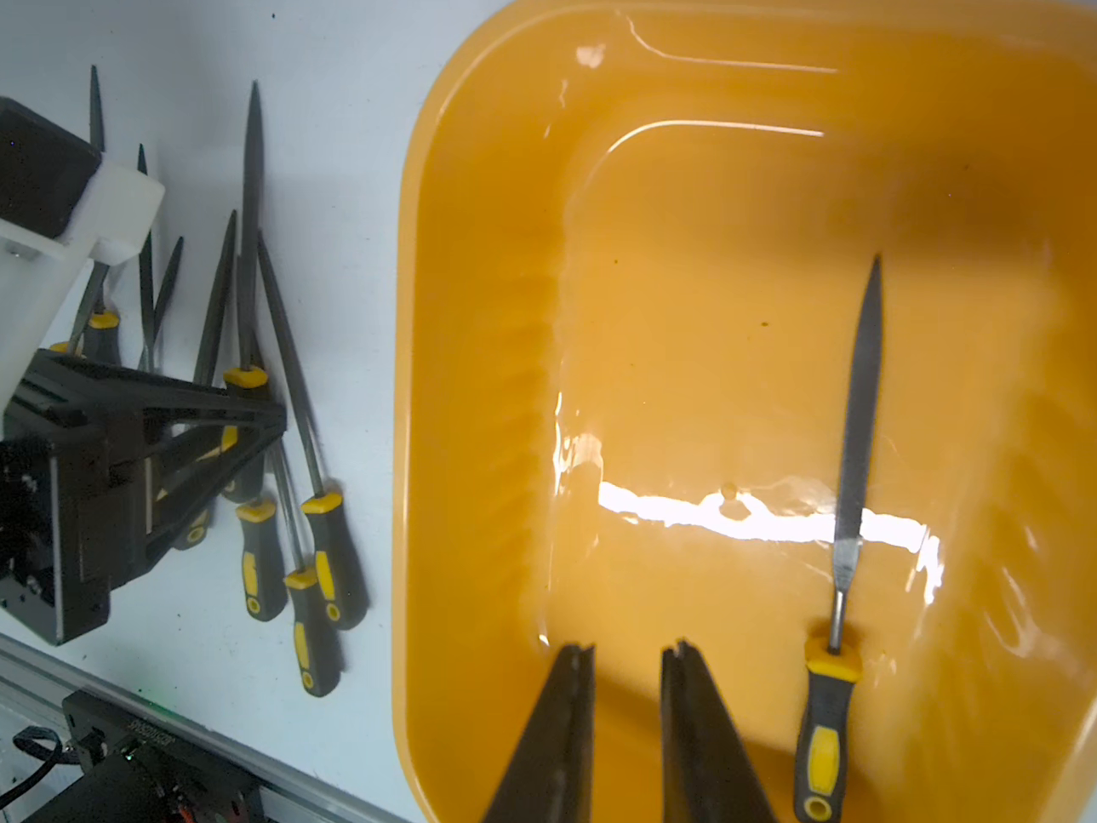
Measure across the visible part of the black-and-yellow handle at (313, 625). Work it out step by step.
True size ~ 6.2 cm
Edges: (305, 569), (324, 694)
Size in the image = sqrt((324 - 305)**2 + (694 - 569)**2) = 126 px
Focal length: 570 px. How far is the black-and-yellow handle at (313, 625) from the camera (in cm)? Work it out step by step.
Distance from the camera = focal length * true size / size in the image = 570 * 6.2 / 126 = 28.0 cm
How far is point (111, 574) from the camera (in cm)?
18.7
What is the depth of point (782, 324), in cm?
17.3
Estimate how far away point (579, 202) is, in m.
0.188
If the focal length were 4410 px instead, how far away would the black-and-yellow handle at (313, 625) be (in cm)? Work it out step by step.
Distance from the camera = focal length * true size / size in the image = 4410 * 6.2 / 126 = 217.0 cm
